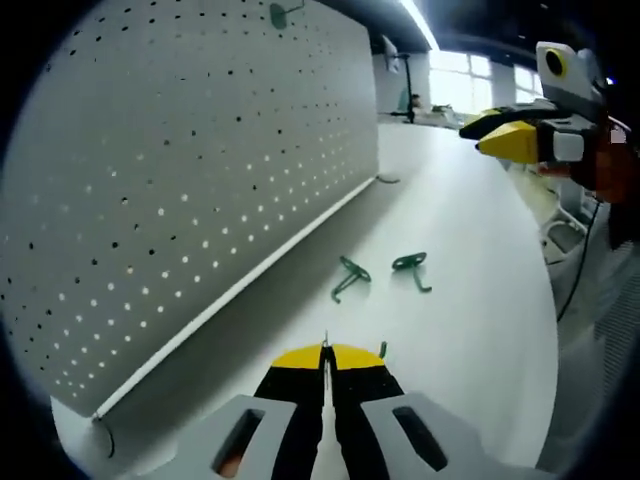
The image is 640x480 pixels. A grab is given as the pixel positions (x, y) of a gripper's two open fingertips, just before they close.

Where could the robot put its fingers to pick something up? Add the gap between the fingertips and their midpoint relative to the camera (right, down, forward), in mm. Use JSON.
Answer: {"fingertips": [[395, 252], [416, 279]], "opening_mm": 51, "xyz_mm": [96, 24, 234]}

